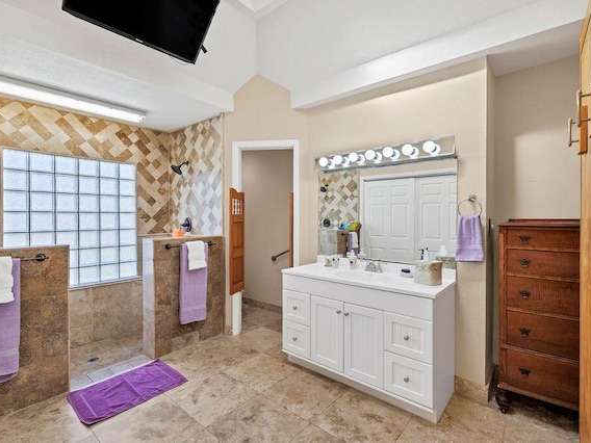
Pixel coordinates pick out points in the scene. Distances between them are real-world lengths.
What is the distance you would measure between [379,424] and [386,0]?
303 cm

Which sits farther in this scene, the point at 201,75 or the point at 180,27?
the point at 201,75

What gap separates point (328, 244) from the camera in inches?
124

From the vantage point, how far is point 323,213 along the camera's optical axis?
3203 mm

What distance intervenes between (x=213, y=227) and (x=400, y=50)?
266 cm

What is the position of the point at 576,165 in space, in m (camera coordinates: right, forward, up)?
(2.07, 2.29, 0.41)

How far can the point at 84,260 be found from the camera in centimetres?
345

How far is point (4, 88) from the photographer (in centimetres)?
250

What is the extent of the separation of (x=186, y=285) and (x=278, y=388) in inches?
54.5

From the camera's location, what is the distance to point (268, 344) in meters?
3.29

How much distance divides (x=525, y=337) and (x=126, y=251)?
13.5ft

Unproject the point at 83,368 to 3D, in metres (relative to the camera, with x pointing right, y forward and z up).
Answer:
(-2.00, 2.79, -1.39)

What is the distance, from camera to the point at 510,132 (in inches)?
99.6

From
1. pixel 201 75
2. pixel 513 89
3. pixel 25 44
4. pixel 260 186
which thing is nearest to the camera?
pixel 25 44

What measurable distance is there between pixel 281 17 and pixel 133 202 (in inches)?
110

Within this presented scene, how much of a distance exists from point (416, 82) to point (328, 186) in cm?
120

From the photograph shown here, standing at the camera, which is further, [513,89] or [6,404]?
[513,89]

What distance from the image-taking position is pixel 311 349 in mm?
2618

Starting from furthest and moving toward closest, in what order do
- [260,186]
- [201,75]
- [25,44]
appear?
[260,186]
[201,75]
[25,44]

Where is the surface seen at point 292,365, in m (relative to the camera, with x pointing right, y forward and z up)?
(-0.03, 2.83, -1.35)

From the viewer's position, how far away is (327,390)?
95.9 inches

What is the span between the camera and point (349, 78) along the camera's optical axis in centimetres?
285
